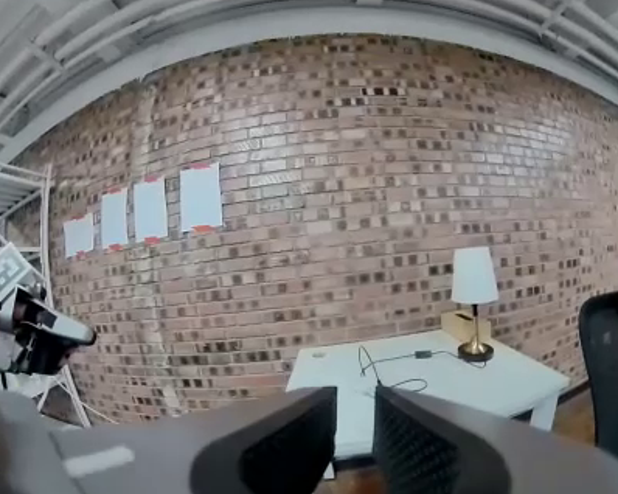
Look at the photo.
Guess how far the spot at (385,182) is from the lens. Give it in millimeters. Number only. 1009
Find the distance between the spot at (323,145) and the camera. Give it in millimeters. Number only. 1047
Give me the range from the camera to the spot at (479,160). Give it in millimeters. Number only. 965
